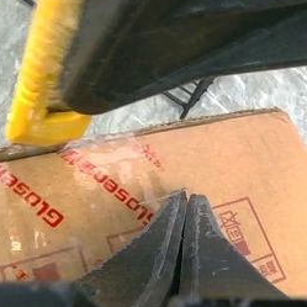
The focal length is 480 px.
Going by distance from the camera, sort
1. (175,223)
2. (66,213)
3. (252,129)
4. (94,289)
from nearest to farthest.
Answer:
(94,289), (175,223), (66,213), (252,129)

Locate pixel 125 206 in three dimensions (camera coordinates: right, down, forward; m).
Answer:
(-0.008, 0.016, 0.149)

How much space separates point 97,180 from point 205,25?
0.074 meters

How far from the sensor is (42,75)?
0.109m

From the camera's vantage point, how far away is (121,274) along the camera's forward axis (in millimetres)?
86

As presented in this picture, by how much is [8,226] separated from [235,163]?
0.243ft

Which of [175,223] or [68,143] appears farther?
[68,143]

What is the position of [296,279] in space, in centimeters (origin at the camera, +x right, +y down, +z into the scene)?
(4.5, 4.0, 14.9)

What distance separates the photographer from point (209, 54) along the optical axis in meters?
0.101

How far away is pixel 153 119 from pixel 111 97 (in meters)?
0.381

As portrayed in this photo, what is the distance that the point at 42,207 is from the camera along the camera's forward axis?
0.143 metres

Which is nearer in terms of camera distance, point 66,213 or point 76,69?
point 76,69

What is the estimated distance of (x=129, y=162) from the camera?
0.512 feet

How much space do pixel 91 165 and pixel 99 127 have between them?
0.315 metres

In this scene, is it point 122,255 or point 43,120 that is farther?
point 43,120

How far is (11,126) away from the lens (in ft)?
0.429

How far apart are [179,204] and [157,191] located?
0.069 feet

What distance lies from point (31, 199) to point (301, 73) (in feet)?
1.623

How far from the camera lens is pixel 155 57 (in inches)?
3.82

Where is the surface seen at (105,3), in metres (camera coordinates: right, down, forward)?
(-0.008, -0.025, 0.081)

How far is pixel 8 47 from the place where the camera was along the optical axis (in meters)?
0.485

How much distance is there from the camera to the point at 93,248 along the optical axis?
14.0cm

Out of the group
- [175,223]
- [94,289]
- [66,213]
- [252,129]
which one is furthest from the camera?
[252,129]
